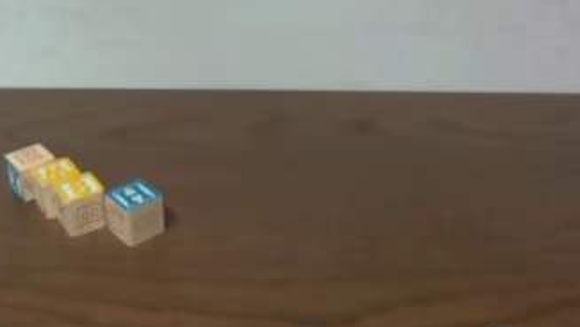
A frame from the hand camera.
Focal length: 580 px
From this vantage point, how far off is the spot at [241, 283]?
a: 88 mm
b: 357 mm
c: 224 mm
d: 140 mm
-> b
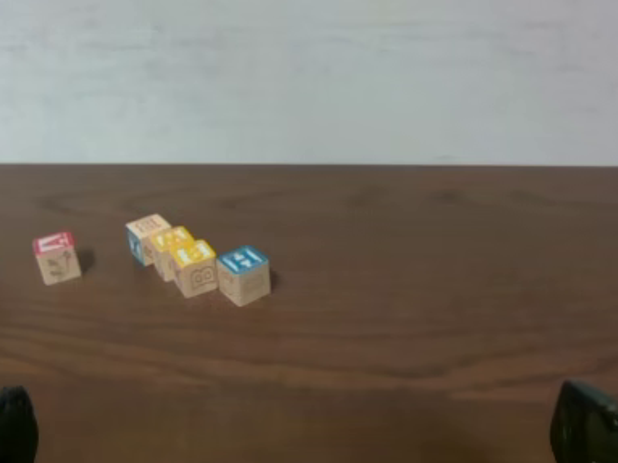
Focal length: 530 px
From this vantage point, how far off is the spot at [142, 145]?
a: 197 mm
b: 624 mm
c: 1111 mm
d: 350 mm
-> b
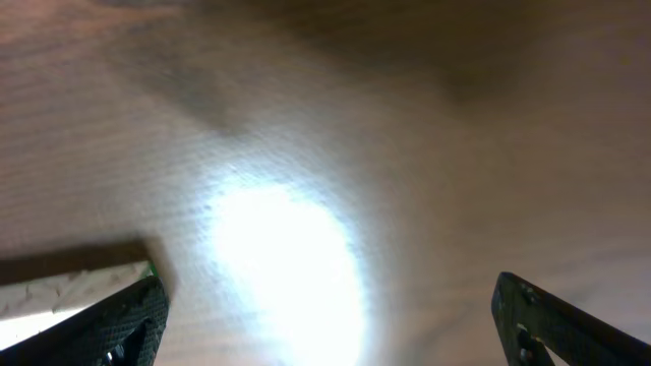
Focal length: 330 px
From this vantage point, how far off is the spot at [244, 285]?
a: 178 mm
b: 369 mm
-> a
